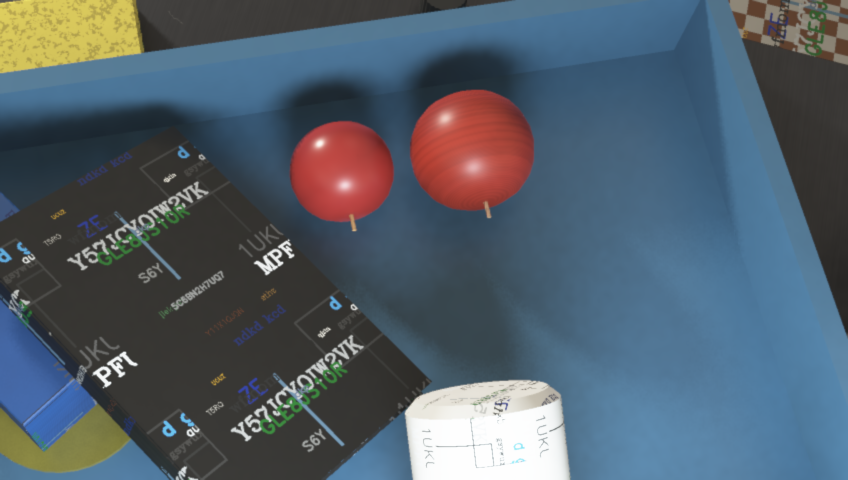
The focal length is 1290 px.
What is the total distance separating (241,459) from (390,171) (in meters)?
0.209

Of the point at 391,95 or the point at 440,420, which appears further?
the point at 391,95

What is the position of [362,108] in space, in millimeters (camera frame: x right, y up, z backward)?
(-41, 87, -858)

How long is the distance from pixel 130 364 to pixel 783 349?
397 millimetres

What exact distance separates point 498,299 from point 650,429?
12.3 centimetres

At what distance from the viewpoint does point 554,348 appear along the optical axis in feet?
2.647

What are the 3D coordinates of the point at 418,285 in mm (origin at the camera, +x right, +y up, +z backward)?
(-3, -29, -814)

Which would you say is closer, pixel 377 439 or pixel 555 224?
pixel 377 439

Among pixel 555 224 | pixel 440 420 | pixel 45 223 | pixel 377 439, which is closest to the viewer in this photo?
pixel 440 420

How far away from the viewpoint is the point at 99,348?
68.4 centimetres

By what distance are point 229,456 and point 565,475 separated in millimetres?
176

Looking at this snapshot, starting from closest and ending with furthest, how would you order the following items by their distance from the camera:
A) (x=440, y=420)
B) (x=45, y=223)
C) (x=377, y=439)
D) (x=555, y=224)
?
(x=440, y=420)
(x=45, y=223)
(x=377, y=439)
(x=555, y=224)

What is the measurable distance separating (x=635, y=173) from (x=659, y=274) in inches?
2.84

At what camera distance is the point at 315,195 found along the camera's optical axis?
2.557 ft

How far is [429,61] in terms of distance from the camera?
32.92 inches

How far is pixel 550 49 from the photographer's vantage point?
0.857 metres

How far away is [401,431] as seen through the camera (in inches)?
30.62

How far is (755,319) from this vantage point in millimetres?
827

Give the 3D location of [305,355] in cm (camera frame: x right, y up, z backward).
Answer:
(-6.7, -6.5, -72.7)

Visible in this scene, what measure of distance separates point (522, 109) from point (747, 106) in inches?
5.91

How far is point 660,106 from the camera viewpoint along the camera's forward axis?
88.0cm

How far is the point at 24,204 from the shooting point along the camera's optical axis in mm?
810
